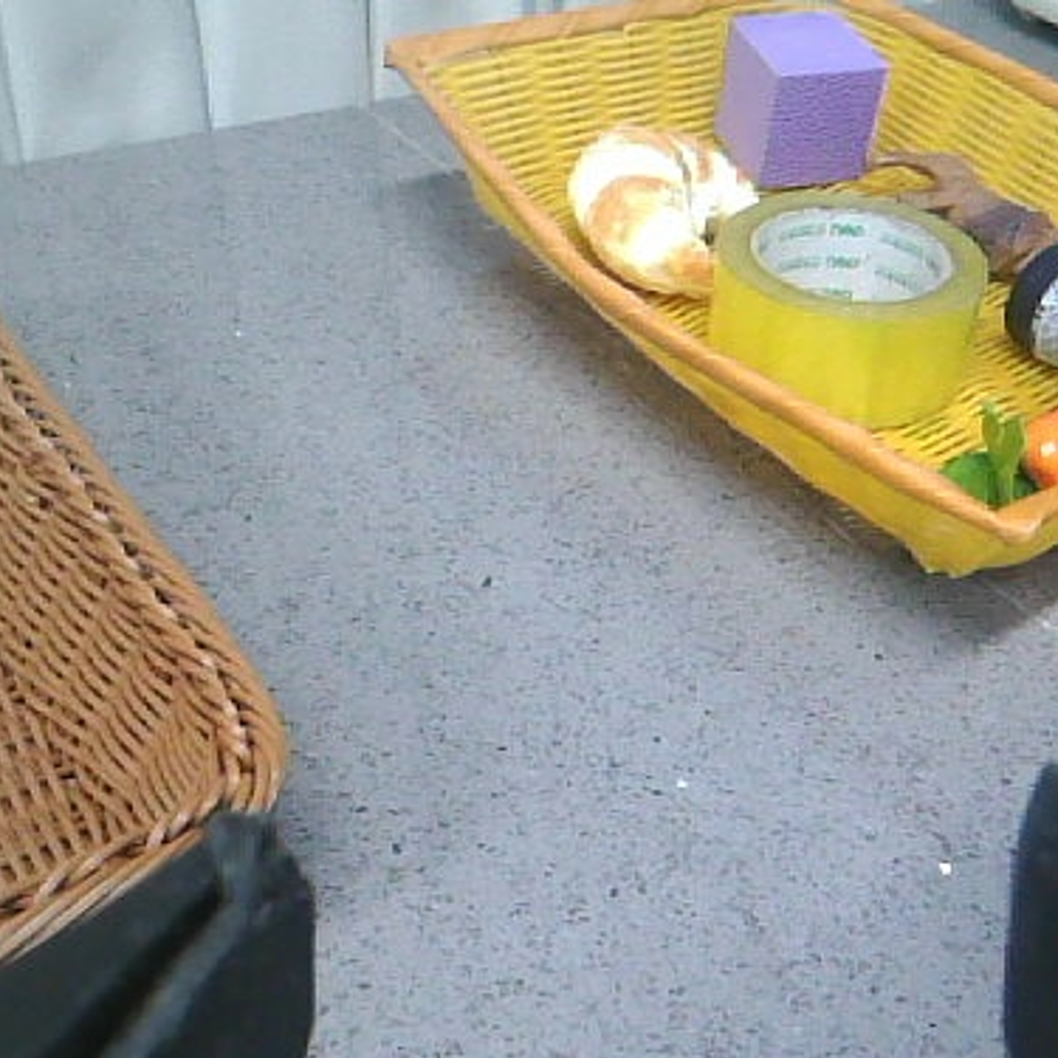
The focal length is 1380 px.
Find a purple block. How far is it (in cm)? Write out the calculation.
Pixel: (799, 100)
Opposite edges: (720, 100), (881, 100)
Apparent size = 881 - 720 = 161 px
True size ≈ 8.1 cm
Depth = focal length * true size / apparent size = 1380 * 8.1 / 161 = 69.4 cm
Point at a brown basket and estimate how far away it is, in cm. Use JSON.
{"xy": [29, 712], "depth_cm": 39.4}
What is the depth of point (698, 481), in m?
0.529
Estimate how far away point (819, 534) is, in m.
0.511
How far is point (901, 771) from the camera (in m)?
0.425
